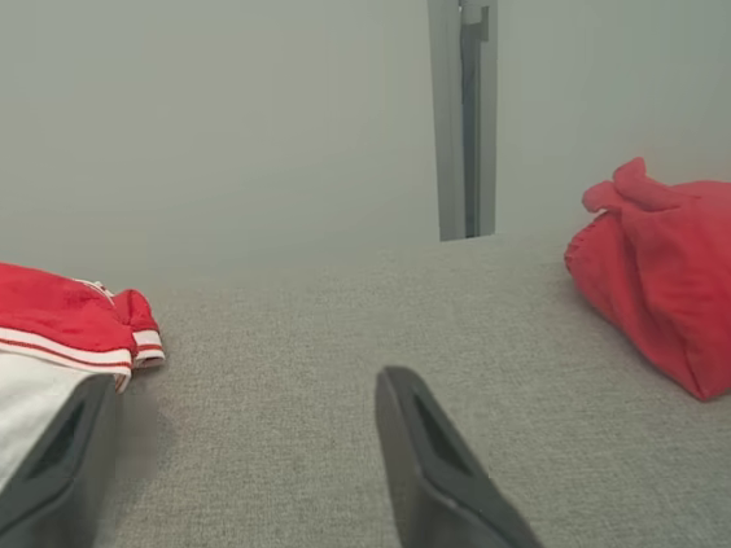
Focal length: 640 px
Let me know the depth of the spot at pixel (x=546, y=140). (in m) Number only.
0.792

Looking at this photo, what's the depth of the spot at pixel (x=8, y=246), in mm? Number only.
771

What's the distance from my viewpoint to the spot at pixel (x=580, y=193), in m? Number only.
0.819

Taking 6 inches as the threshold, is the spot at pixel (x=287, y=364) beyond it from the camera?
Yep.

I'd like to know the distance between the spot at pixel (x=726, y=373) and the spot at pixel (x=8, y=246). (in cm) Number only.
77.4

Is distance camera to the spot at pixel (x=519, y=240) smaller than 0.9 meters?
Yep.

